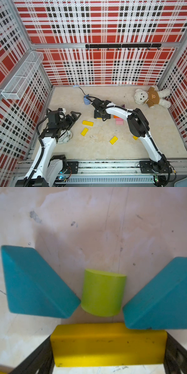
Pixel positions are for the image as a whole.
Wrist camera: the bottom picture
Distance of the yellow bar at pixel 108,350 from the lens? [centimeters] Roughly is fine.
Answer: 8 cm.
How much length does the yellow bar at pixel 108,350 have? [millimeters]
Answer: 89 mm.
